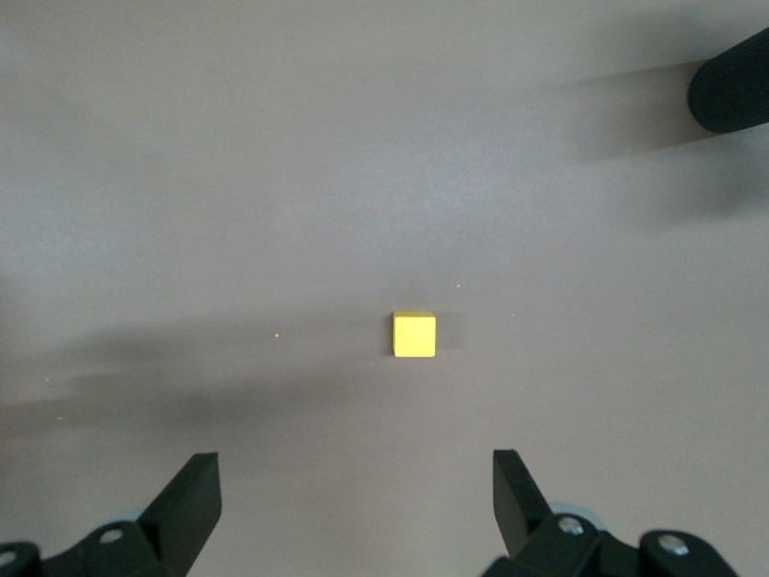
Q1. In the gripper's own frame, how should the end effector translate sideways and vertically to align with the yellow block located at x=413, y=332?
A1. 1.8 inches to the right; 1.5 inches down

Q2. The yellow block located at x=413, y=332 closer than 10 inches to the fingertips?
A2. No

